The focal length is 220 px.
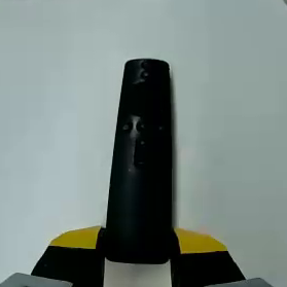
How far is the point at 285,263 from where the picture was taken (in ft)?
0.377

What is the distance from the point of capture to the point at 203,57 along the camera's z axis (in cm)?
19.1

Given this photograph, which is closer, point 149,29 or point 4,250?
point 4,250

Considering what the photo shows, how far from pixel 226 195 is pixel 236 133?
0.165 ft

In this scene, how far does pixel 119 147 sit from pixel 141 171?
0.020 m

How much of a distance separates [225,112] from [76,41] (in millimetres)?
160

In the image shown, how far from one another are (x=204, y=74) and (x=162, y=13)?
4.05 inches

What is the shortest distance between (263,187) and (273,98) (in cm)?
8.8

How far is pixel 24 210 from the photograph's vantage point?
0.424 ft

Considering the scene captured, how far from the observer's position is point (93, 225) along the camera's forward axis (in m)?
0.129

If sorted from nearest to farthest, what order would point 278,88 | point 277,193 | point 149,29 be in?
point 277,193 < point 278,88 < point 149,29

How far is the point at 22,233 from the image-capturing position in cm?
12.2

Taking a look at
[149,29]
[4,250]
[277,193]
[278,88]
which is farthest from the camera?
[149,29]

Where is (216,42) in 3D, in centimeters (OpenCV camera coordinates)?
(7.8, -10.4, 20.2)

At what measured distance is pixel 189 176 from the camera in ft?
0.471

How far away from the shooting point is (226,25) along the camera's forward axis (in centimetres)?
21.8

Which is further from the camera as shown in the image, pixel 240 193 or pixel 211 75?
pixel 211 75

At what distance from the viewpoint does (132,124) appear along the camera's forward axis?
129mm

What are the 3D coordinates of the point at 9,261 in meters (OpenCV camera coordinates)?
(-0.090, 0.085, 0.113)

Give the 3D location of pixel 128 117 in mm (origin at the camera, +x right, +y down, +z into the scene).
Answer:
(-9, -16, 132)

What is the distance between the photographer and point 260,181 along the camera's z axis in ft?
0.465

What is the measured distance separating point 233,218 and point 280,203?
0.041 metres
